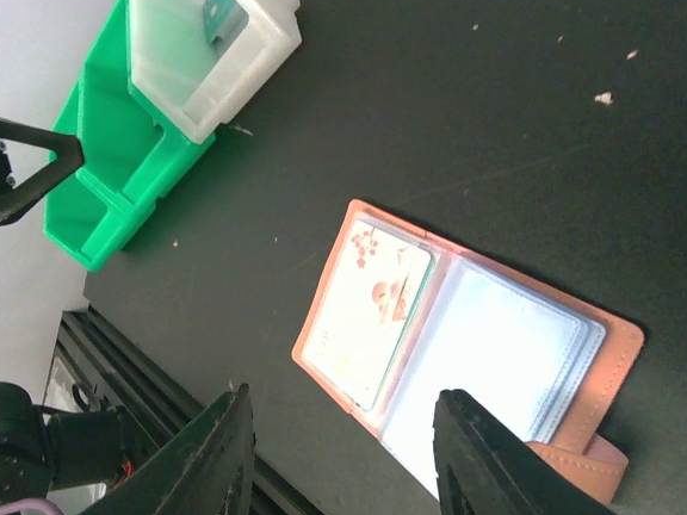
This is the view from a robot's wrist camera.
- closer to viewer the spot at x=317, y=8 vs the spot at x=63, y=28: The spot at x=317, y=8.
- the spot at x=274, y=109 camera range: 35 centimetres.
- direct distance the spot at x=271, y=45–the spot at x=317, y=8: 5 centimetres.
